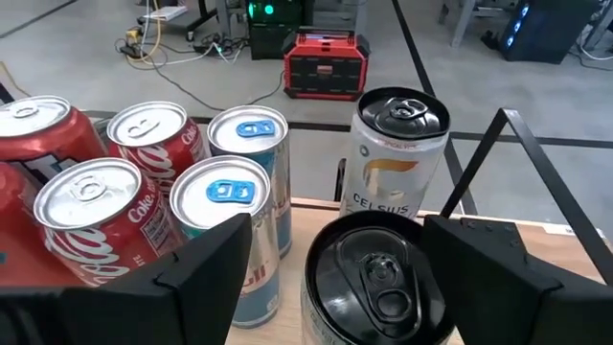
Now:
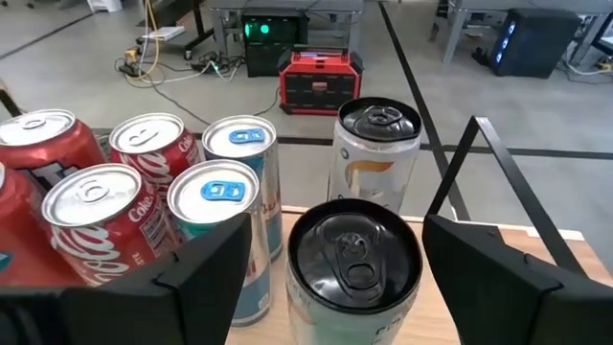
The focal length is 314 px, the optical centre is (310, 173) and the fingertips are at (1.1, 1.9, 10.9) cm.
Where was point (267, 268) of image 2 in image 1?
[277, 269]
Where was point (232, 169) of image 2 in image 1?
[240, 166]
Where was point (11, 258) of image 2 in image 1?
[4, 258]
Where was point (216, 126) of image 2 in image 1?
[223, 116]
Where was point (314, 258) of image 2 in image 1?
[336, 281]
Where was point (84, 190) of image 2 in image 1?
[80, 187]
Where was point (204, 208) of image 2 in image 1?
[210, 211]
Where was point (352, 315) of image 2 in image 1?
out of view
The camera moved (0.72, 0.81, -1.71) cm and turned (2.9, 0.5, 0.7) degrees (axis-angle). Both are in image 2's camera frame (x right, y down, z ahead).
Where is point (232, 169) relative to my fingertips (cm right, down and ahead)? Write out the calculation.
Match in image 1: (240, 166)
Lens distortion: small
Corrected for the turn = (240, 166) rotated by (-2.9, -0.5, -0.7) degrees = (237, 183)
Shift in y = 183 - 169 = 14 px
Pixels from centre = 183 - 173 = 10 px
Depth = (focal length · move down - pixels from centre · move ahead) / shift = (314 · 0.81 - 10 · (-1.71)) / 14 = (254.34 - (-17.1)) / 14 = 271.44 / 14 = 19.4 cm
Right of the camera = (x - centre x) · depth / focal length = (232 - 310) · 19.4 / 314 = -4.8 cm
Down from the camera = (y - centre y) · depth / focal length = (169 - 173) · 19.4 / 314 = -0.2 cm
From the fingertips = (right, down, depth) - fingertips = (-4.8, -0.2, 19.4) - (1.1, 1.9, 10.9) = (-5.9, -2.1, 8.5) cm
Between the fingers? no
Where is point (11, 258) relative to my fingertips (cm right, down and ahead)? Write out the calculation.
Match in image 1: (4, 258)
Lens distortion: small
Corrected for the turn = (4, 258) rotated by (-2.9, -0.5, -0.7) degrees = (-5, 280)
Shift in y = 280 - 258 = 22 px
Pixels from centre = 280 - 173 = 107 px
Depth = (focal length · move down - pixels from centre · move ahead) / shift = (314 · 0.81 - 107 · (-1.71)) / 22 = (254.34 - (-182.97)) / 22 = 437.31 / 22 = 19.9 cm
Right of the camera ≈ -19.2 cm
Down from the camera ≈ 5.4 cm
From the fingertips = (right, down, depth) - fingertips = (-19.2, 5.4, 19.9) - (1.1, 1.9, 10.9) = (-20.3, 3.5, 9.0) cm
Between the fingers? no
